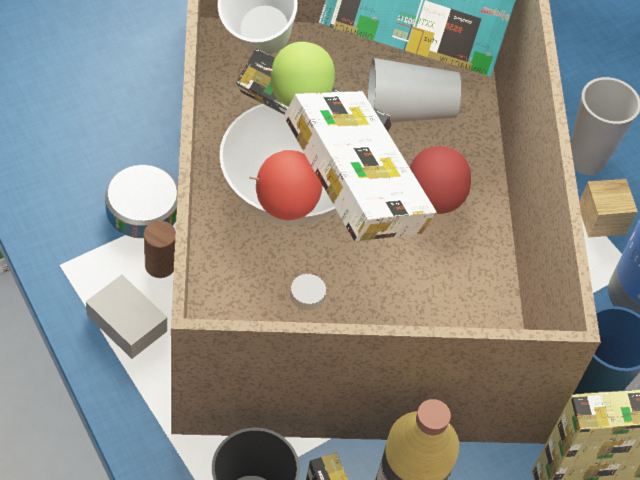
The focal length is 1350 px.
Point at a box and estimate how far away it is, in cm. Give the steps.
Pixel: (359, 165)
Edge pixels: (315, 93), (400, 235)
Apparent span = √((400 − 315)² + (235 − 93)²) = 165 px
Physical span ≈ 18.6 cm
Distance = focal length × physical span ÷ apparent span = 1350 × 18.6 ÷ 165 = 152.2 cm
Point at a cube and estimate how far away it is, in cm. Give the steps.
Pixel: (607, 208)
Edge pixels: (605, 180), (610, 235)
Apparent span = √((610 − 605)² + (235 − 180)²) = 55 px
Physical span ≈ 6.5 cm
Distance = focal length × physical span ÷ apparent span = 1350 × 6.5 ÷ 55 = 159.5 cm
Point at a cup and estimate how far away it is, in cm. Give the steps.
Pixel: (597, 132)
Edge pixels: (592, 174), (616, 79)
Apparent span = √((616 − 592)² + (174 − 79)²) = 98 px
Physical span ≈ 12.3 cm
Distance = focal length × physical span ÷ apparent span = 1350 × 12.3 ÷ 98 = 169.4 cm
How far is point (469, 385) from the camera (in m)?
1.335
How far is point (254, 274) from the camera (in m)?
1.531
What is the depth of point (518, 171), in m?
1.579
